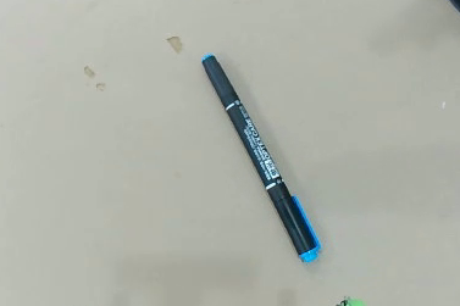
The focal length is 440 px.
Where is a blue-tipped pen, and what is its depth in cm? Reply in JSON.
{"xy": [259, 155], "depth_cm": 24.1}
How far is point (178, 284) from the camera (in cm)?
24.9
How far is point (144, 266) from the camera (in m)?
0.25
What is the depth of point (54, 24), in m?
0.28
